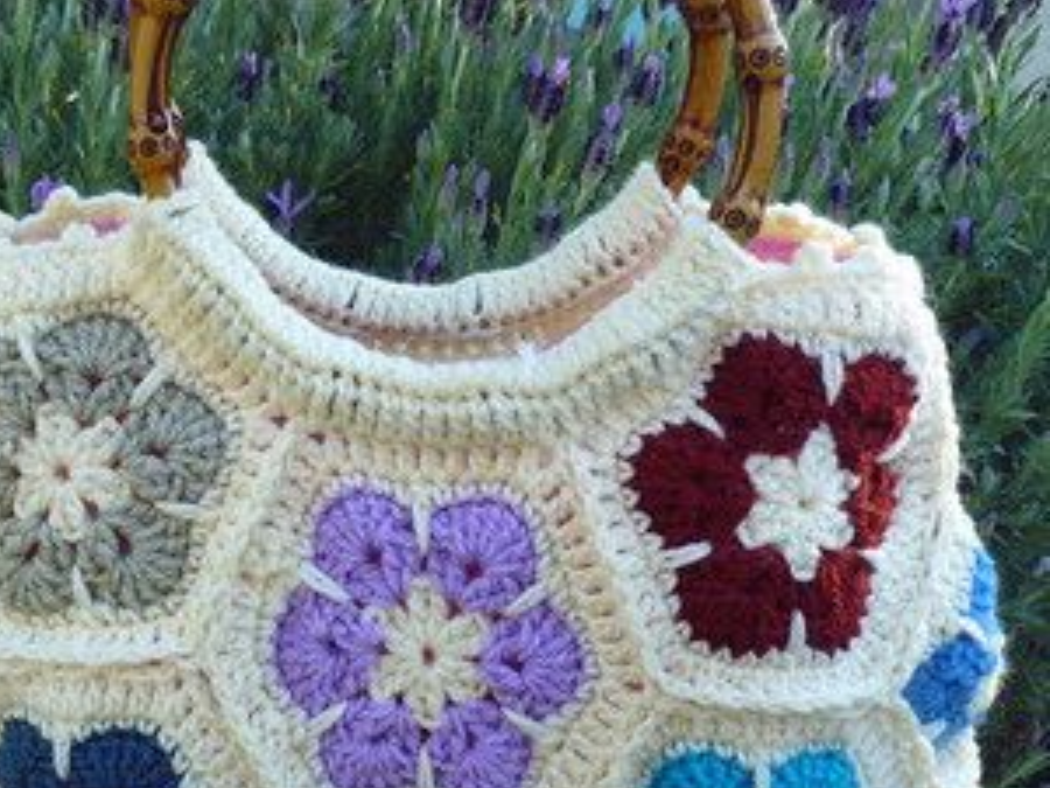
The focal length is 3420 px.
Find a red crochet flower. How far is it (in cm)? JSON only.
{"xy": [778, 495], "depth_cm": 87.5}
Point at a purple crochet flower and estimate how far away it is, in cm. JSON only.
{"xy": [425, 646], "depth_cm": 86.4}
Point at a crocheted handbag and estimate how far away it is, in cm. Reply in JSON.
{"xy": [432, 579], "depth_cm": 86.3}
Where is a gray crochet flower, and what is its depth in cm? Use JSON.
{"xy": [75, 464], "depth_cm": 86.9}
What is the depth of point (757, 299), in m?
0.874
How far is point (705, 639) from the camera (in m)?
0.872
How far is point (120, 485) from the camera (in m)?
0.865
